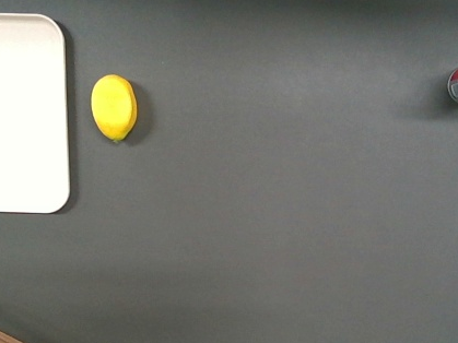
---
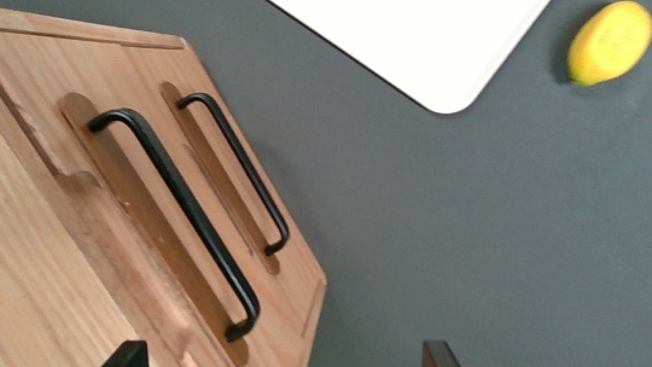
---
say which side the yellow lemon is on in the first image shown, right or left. Left.
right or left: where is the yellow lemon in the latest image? Right.
